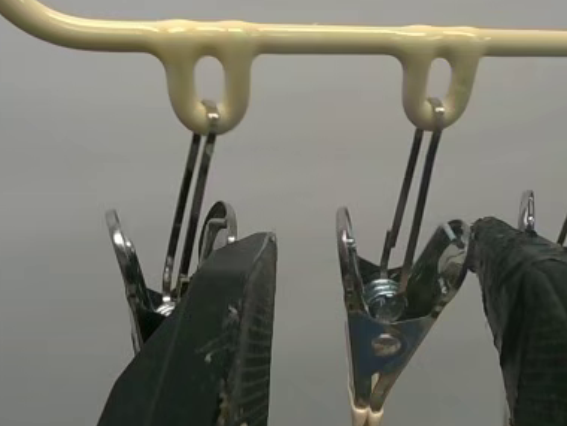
What is the distance between the camera and point 173,411? In cm, please. Just the number.
6.2
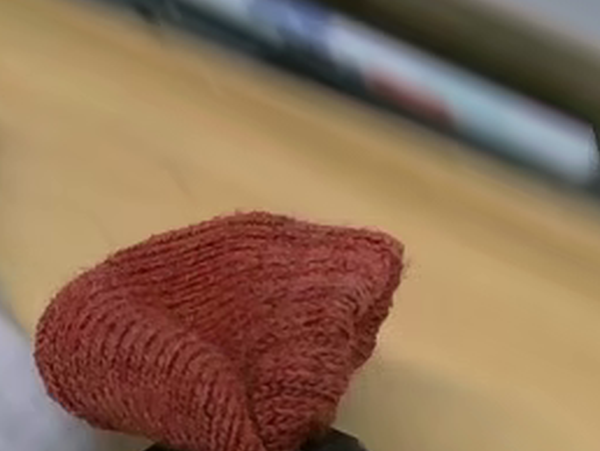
What is the distance between the camera and point 410,222? In cm, please. Just the number.
15.4
